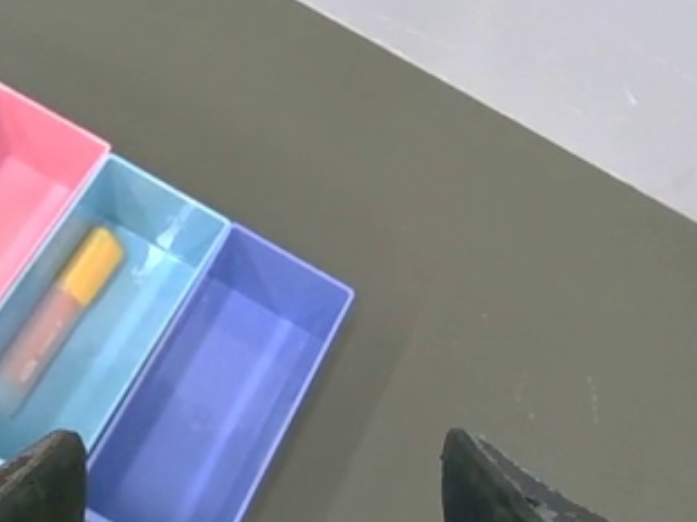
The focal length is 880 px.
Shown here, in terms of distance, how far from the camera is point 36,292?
1.485 feet

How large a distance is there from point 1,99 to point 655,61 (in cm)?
37.8

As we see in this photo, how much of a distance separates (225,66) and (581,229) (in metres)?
0.262

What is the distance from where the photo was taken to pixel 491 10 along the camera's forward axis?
0.567 metres

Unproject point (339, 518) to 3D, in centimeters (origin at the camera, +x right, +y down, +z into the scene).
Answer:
(-0.5, 14.3, 48.0)

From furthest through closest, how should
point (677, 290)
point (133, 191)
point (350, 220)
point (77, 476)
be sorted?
point (677, 290), point (350, 220), point (133, 191), point (77, 476)

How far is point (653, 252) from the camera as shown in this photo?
61.4 centimetres

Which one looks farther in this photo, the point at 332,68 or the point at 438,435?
the point at 332,68

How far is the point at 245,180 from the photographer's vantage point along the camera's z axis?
1.820 ft

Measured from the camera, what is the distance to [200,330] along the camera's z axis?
1.639 ft

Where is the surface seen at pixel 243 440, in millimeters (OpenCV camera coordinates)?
(-59, 100, 479)

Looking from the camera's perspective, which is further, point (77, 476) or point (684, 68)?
point (684, 68)

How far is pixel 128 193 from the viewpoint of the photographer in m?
0.478

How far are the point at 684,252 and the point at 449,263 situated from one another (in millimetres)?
175

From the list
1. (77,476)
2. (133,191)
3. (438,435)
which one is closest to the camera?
(77,476)

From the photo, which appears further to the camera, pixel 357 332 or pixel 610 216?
pixel 610 216

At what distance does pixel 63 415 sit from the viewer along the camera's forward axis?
45.7cm

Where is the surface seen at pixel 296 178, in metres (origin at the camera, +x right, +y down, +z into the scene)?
(-0.034, -0.052, 0.565)

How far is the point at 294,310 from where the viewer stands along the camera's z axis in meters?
0.504

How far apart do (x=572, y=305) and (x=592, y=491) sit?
0.396 ft

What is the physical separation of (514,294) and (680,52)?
0.171m

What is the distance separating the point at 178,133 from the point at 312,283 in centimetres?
15.4

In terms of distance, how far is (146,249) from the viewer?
51.2 cm
